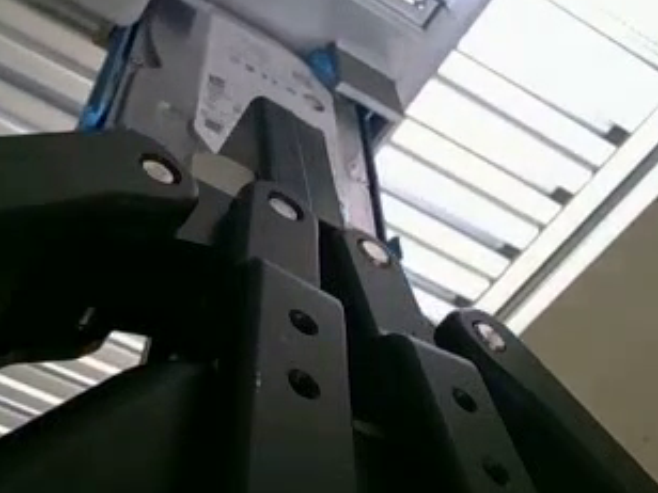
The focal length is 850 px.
<question>I need the actual distance from the spot at [248, 188] to the spot at [107, 188], not the on-screen one. Give it in mm.</question>
<answer>28</answer>
<question>I need the actual distance from the spot at [652, 103] to the spot at [272, 255], not the on-screen one. Give it in mm.</question>
<answer>341</answer>
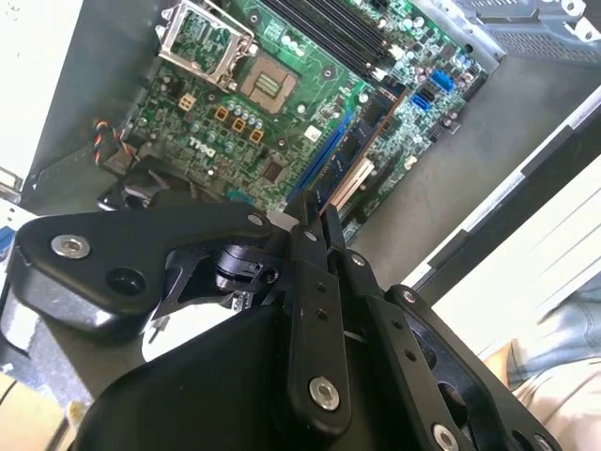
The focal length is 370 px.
<question>I need the actual distance from the spot at [514, 46] to the spot at [519, 369], not the on-screen one. Give it in mm.</question>
<answer>726</answer>
<question>I need the actual distance from the spot at [239, 276] to the spot at [38, 280], not the on-screen one. Give it in mm.</question>
<answer>56</answer>
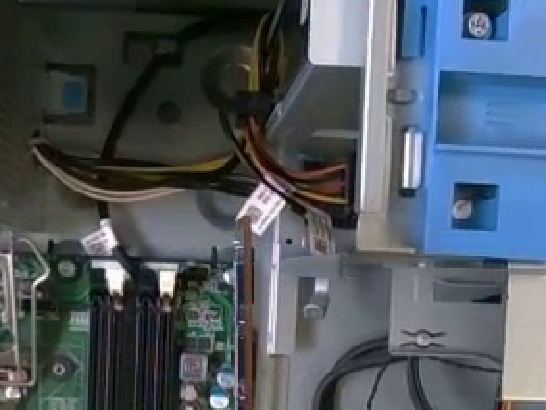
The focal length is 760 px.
<question>I need the actual distance from the spot at [423, 49] to the spot at [395, 20], not the on-screen one. Give it in mm.</question>
<answer>10</answer>
<question>I need the actual distance from the spot at [152, 68] to the spot at [131, 122], not the on-screen one. Give it in mm.</question>
<answer>25</answer>
